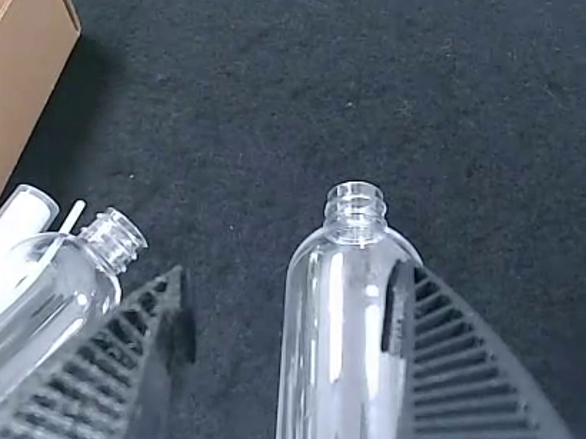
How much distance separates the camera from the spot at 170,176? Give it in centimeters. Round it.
25

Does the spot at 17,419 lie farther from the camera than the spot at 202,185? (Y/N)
N

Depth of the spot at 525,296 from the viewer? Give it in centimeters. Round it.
21

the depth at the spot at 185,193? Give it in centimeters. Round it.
24

